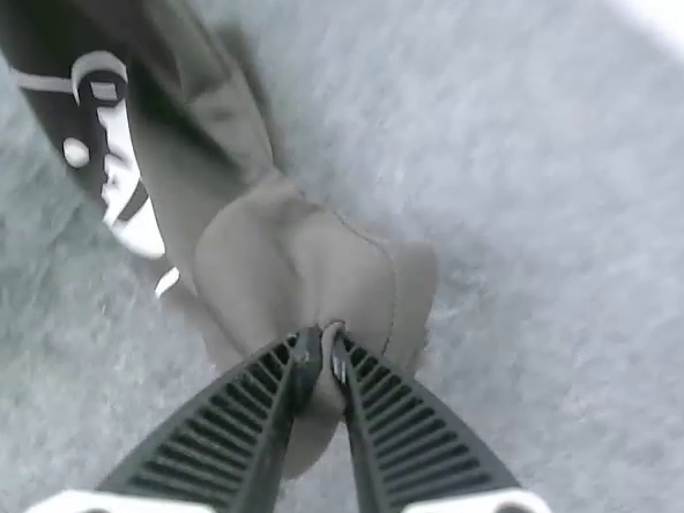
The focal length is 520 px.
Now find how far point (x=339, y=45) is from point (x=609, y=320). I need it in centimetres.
Just about 26.7 centimetres.

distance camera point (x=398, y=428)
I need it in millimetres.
Maybe 97 millimetres.

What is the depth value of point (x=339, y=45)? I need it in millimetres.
Around 347 millimetres.

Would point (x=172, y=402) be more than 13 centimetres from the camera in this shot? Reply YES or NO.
YES

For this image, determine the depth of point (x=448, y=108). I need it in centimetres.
I'd estimate 35.9 centimetres.

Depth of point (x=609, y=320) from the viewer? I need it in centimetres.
Close to 36.4 centimetres.

